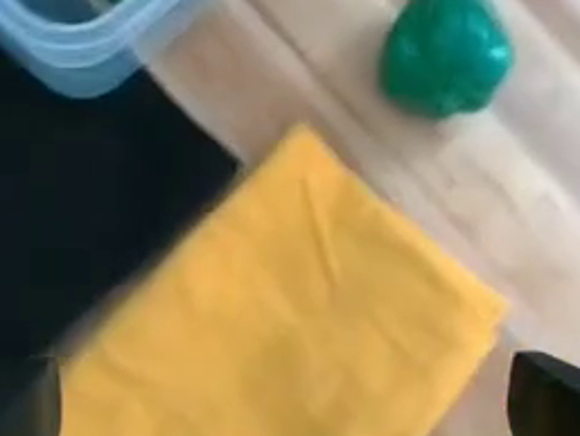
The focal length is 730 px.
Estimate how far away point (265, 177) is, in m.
0.280
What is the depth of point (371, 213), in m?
0.285
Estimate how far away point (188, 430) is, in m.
0.282
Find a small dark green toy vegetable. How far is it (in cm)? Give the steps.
Location: (447, 55)
Endpoints: (397, 18), (501, 82)
Size in the image = sqrt((501 - 397)**2 + (82 - 18)**2) = 122 px
Real size ~ 4.5 cm
Depth = focal length * real size / size in the image = 730 * 4.5 / 122 = 26.9 cm
